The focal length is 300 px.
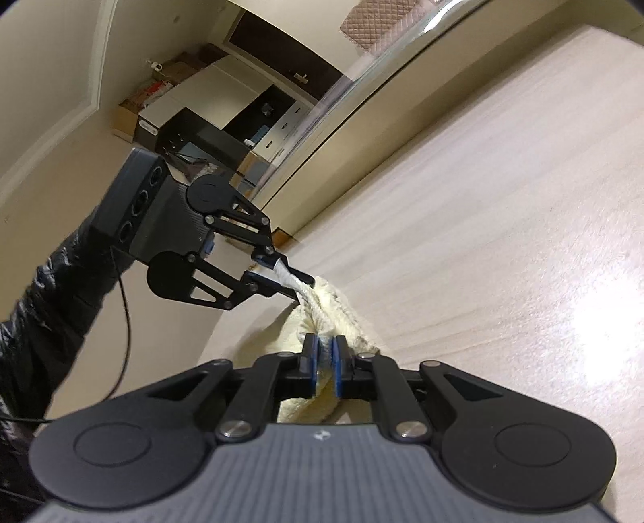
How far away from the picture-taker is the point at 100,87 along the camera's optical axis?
1.447 m

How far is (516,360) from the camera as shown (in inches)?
3.67

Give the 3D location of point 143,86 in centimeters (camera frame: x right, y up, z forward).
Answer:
(-177.8, 182.7, 208.8)

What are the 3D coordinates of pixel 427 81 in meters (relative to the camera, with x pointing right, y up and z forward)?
(0.101, 0.191, 0.242)

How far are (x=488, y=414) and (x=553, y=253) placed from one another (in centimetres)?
8.5

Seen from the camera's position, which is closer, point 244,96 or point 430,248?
point 430,248

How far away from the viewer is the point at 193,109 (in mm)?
2292

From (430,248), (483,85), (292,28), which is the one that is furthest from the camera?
(292,28)

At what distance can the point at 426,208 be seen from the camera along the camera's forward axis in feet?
0.677

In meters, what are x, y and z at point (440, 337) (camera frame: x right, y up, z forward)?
(0.054, -0.030, 0.133)

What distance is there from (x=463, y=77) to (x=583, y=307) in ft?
0.845

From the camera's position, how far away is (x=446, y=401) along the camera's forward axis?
6.7 centimetres

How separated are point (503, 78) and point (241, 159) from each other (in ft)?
9.104

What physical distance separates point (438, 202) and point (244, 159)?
277.4cm

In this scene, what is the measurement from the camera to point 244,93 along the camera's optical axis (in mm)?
2690

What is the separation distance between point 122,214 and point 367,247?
20.3 cm

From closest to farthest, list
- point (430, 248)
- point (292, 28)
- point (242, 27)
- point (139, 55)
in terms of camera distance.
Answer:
1. point (430, 248)
2. point (292, 28)
3. point (139, 55)
4. point (242, 27)

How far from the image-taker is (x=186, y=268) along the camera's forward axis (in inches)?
10.11

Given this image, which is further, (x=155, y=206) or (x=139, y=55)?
(x=139, y=55)

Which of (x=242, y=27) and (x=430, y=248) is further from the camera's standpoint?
(x=242, y=27)

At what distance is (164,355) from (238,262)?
1.033 metres

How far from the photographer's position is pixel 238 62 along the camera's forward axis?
9.016ft

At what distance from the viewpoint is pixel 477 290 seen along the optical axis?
0.129m
